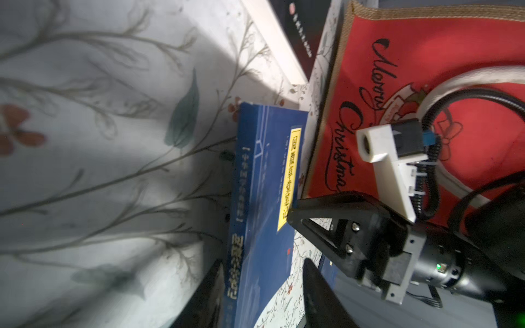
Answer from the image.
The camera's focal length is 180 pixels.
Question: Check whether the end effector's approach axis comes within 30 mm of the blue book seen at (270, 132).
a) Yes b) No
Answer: b)

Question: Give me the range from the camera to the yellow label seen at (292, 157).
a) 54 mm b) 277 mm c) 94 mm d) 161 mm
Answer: d)

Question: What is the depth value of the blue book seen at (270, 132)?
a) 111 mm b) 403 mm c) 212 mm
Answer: a)

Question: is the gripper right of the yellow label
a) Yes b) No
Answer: b)

